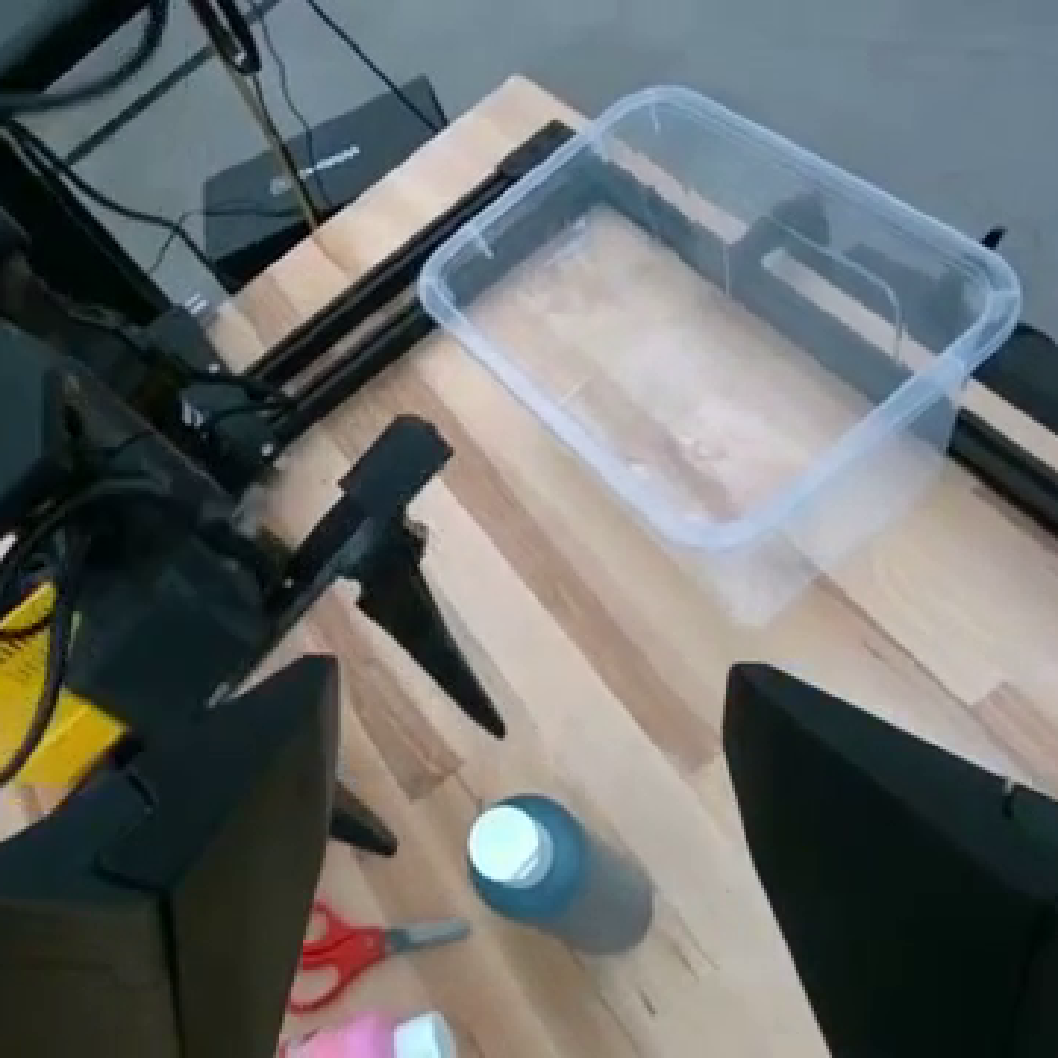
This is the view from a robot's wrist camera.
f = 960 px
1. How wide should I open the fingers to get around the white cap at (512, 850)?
3.1 centimetres
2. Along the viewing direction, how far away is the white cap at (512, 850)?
35.7 centimetres
